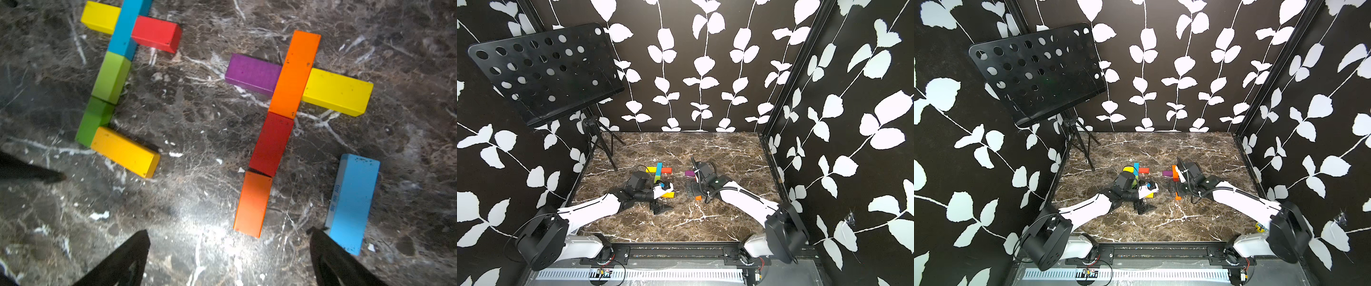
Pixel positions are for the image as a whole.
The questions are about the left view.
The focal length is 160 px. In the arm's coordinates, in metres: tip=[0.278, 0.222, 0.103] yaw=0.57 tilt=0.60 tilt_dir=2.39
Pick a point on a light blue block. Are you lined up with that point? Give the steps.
Light blue block: pixel (352, 200)
Spot straight below the gripper: (239, 206)
Error right in the picture ≈ 0.109 m
Error up in the picture ≈ 0.009 m
Picture right, in the arm's axes = (cos(yaw), sin(yaw)) = (cos(0.57), sin(0.57)) = (0.842, 0.540)
Picture up, in the arm's axes = (-sin(yaw), cos(yaw)) = (-0.540, 0.842)
Move = error right × picture right + error up × picture up = 0.109 × (0.842, 0.540) + 0.009 × (-0.540, 0.842) = (0.087, 0.066) m
Goal = tip + move = (0.278, 0.222) + (0.087, 0.066) = (0.365, 0.288) m
Distance to move = √(0.087² + 0.066²) = 0.109 m
Lined up (within 0.02 m)? 0.109 ≥ 0.02, so no
